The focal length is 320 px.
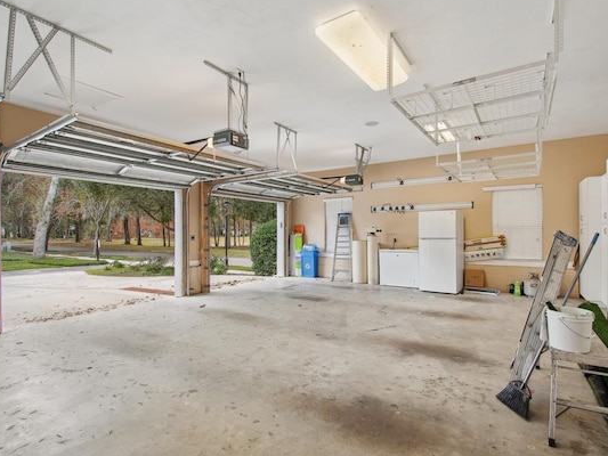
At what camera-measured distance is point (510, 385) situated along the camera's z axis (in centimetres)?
254

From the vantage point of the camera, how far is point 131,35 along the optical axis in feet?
9.37

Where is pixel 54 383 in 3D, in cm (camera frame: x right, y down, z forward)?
(-225, 140, 302)

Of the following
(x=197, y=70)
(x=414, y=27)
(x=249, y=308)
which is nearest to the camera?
(x=414, y=27)

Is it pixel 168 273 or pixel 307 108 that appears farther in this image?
pixel 168 273

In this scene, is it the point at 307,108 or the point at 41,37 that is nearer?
the point at 41,37

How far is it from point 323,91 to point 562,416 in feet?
12.6

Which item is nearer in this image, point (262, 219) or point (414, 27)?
point (414, 27)

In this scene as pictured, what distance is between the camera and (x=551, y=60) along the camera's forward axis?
186 cm

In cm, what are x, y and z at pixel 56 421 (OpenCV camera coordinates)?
(-177, 139, 241)

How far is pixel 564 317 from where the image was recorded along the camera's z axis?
2084 millimetres

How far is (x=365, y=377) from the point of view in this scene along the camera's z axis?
2.98 metres

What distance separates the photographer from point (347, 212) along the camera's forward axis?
8.98 meters

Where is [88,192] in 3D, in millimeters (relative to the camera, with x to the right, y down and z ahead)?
(-8206, -1374, 12693)

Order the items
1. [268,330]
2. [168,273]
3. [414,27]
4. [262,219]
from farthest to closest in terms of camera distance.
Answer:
[262,219] > [168,273] > [268,330] > [414,27]

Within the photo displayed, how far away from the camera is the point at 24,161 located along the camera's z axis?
15.2 feet

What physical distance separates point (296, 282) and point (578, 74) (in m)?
6.94

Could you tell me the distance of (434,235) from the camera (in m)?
6.78

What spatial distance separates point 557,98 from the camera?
4108 millimetres

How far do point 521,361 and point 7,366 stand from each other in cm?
489

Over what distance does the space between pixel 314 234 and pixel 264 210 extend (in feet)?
19.9

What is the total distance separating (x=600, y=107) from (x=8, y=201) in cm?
2249

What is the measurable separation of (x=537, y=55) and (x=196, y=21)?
3136 millimetres
